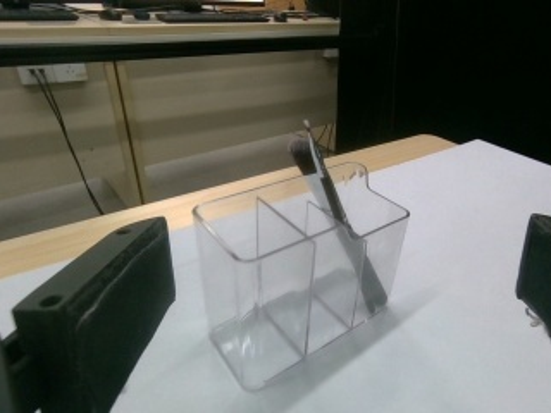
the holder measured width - 13.0 cm
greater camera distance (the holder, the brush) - the brush
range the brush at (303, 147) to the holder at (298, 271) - 7.9 cm
